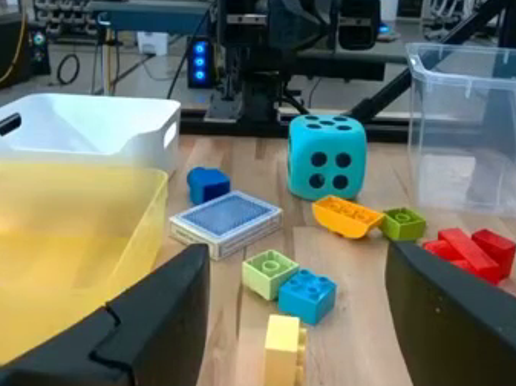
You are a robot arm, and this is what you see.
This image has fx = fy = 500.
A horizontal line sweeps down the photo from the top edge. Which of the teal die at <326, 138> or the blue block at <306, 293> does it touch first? The teal die
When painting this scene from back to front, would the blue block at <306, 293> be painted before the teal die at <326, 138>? No
